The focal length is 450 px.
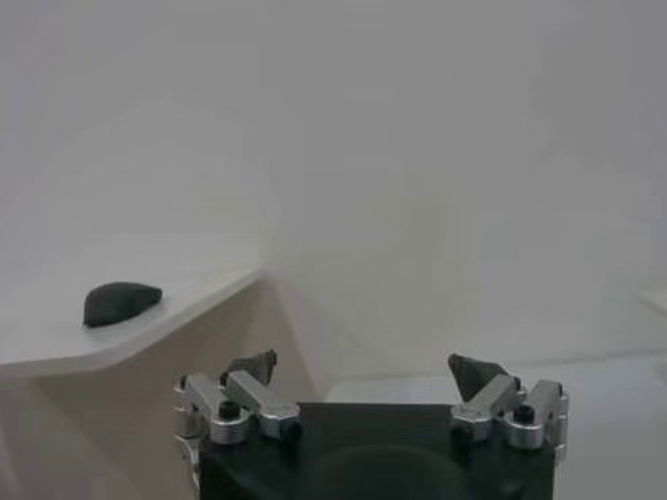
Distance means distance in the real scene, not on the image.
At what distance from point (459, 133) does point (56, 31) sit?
0.642m

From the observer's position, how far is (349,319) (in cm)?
69.8

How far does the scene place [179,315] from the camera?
1.664ft

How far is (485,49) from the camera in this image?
57.6 cm

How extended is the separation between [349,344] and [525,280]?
0.917 ft

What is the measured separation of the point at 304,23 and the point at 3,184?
59.6 cm

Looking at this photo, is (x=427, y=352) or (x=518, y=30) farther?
(x=427, y=352)

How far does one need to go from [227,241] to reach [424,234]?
310 mm

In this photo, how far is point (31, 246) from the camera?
80.6 cm

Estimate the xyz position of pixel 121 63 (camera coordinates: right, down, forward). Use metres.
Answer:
(-0.326, -0.287, 0.696)

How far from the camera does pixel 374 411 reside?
0.168 m

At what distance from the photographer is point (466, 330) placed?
0.657 m

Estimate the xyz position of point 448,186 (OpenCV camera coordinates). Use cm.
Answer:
(16.2, -8.8, 62.2)

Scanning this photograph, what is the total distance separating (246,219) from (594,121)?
506 millimetres

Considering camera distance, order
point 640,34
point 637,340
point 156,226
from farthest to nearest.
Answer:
1. point 156,226
2. point 637,340
3. point 640,34

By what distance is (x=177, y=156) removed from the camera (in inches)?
27.84

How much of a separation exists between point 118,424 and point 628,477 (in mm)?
826

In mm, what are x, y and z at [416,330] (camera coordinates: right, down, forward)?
(126, 123, 676)

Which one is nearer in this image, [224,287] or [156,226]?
[224,287]

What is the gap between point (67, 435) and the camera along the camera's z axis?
35.07 inches

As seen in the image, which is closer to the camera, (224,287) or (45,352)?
(45,352)

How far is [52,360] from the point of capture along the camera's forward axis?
0.410m

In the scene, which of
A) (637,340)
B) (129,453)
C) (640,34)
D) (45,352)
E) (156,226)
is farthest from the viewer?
(129,453)
